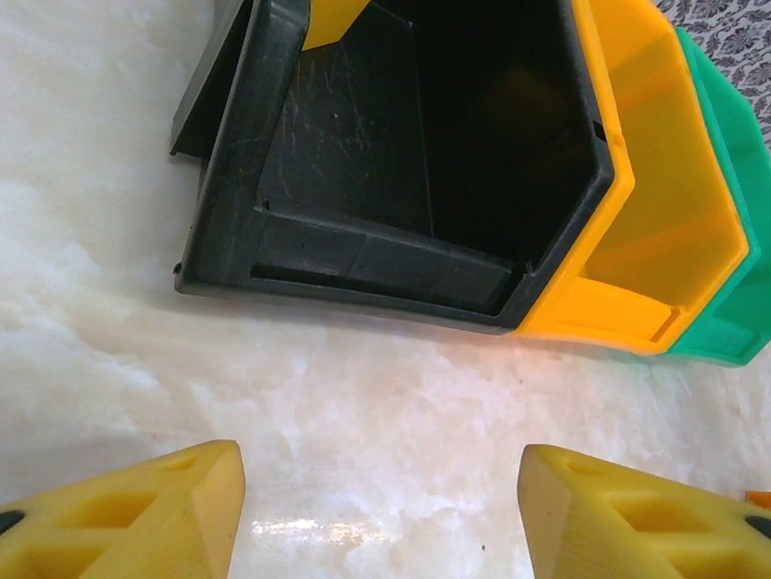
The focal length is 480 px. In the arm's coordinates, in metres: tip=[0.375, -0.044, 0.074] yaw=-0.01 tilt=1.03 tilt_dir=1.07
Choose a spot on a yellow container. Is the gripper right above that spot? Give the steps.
Yellow container: at (657, 250)
Going straight down, the gripper lands at: (255, 475)
Gap right in the image ≈ 0.188 m
Gap up in the image ≈ 0.114 m
Image right, in the arm's axes = (cos(yaw), sin(yaw)) = (cos(-0.01), sin(-0.01)) = (1.000, -0.010)
Image up, in the arm's axes = (-sin(yaw), cos(yaw)) = (0.010, 1.000)
Move = gap right * image right + gap up * image up = 0.188 * (1.000, -0.010) + 0.114 * (0.010, 1.000) = (0.189, 0.112) m
Target = tip + move = (0.375, -0.044) + (0.189, 0.112) = (0.564, 0.068) m
Length of the move = sqrt(0.189^2 + 0.112^2) = 0.220 m
Lined up (within 0.02 m)? 0.220 >= 0.02, so no
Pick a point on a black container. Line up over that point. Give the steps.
Black container: at (413, 168)
Going straight down, the gripper lands at: (255, 475)
Gap right in the image ≈ 0.058 m
Gap up in the image ≈ 0.131 m
Image right, in the arm's axes = (cos(yaw), sin(yaw)) = (cos(-0.01), sin(-0.01)) = (1.000, -0.010)
Image up, in the arm's axes = (-sin(yaw), cos(yaw)) = (0.010, 1.000)
Move = gap right * image right + gap up * image up = 0.058 * (1.000, -0.010) + 0.131 * (0.010, 1.000) = (0.059, 0.130) m
Target = tip + move = (0.375, -0.044) + (0.059, 0.130) = (0.434, 0.086) m
Length of the move = sqrt(0.059^2 + 0.130^2) = 0.143 m
Already lined up (within 0.02 m)? 0.143 >= 0.02, so no
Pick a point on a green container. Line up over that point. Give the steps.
Green container: at (729, 332)
Going straight down, the gripper lands at: (255, 475)
Gap right in the image ≈ 0.266 m
Gap up in the image ≈ 0.085 m
Image right, in the arm's axes = (cos(yaw), sin(yaw)) = (cos(-0.01), sin(-0.01)) = (1.000, -0.010)
Image up, in the arm's axes = (-sin(yaw), cos(yaw)) = (0.010, 1.000)
Move = gap right * image right + gap up * image up = 0.266 * (1.000, -0.010) + 0.085 * (0.010, 1.000) = (0.267, 0.082) m
Target = tip + move = (0.375, -0.044) + (0.267, 0.082) = (0.642, 0.038) m
Length of the move = sqrt(0.267^2 + 0.082^2) = 0.279 m
Already lined up (within 0.02 m)? 0.279 >= 0.02, so no
